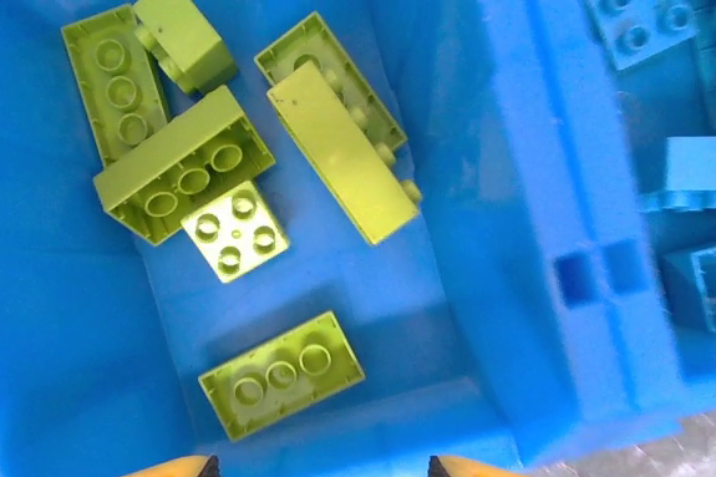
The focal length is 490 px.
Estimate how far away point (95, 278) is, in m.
0.176
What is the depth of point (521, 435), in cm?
15.4
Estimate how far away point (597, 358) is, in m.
0.104
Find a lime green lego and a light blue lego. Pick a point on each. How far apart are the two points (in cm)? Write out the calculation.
Lime green lego: at (308, 364), depth ≈ 20.5 cm
Light blue lego: at (689, 270), depth ≈ 18.7 cm
Difference across the image ≈ 15.3 cm
Depth difference = 20.5 - 18.7 = 1.8 cm
Total distance = sqrt(difference across the image^2 + depth difference^2) = sqrt(15.3^2 + 1.8^2) = 15.4 cm
